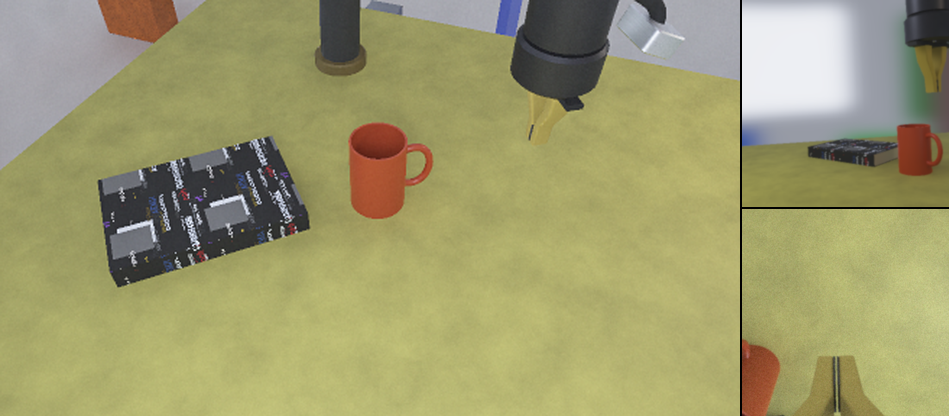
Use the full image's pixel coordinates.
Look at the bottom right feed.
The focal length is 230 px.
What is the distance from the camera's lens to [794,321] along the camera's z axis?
308mm

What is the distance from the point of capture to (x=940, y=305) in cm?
30.7

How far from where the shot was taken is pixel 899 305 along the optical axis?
0.305 meters

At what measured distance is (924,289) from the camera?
296 mm

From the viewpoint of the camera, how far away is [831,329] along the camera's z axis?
0.317m

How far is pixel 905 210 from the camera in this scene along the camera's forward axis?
0.829 feet

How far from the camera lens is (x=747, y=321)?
0.305 meters

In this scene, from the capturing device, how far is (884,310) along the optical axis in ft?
1.007

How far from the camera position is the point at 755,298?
291 millimetres
